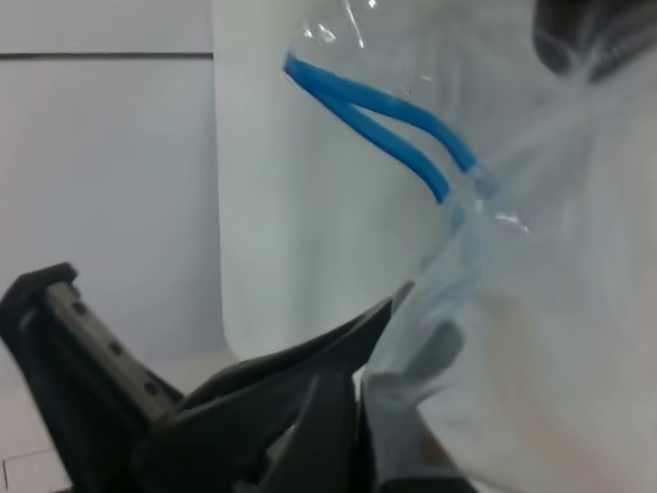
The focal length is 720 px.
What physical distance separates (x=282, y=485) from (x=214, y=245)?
83.2cm

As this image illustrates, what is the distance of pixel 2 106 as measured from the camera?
0.757m

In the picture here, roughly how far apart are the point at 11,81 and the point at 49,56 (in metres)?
0.046

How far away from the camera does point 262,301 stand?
2.433 ft

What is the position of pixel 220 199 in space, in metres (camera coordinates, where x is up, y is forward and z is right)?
(0.054, 0.831, -0.123)

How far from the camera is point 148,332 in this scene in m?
0.921

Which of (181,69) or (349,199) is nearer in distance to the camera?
(349,199)

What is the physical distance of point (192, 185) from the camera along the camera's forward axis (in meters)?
0.859

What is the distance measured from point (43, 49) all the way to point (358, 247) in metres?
0.428

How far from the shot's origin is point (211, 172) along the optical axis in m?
0.862

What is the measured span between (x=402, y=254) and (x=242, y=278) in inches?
13.50

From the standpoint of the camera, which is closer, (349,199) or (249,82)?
(349,199)

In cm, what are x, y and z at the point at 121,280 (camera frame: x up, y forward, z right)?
(-4.1, 87.6, -24.7)

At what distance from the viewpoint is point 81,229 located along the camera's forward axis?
0.832 m

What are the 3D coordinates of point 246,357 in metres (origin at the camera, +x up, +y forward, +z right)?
(-0.123, 0.806, -0.090)

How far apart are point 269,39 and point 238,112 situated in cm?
11.4

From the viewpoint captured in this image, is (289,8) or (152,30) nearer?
(289,8)

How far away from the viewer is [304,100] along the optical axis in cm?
59.1

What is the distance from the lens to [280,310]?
69.9 cm

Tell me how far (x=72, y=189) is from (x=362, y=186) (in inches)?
16.68

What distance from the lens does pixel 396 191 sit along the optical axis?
18.82 inches
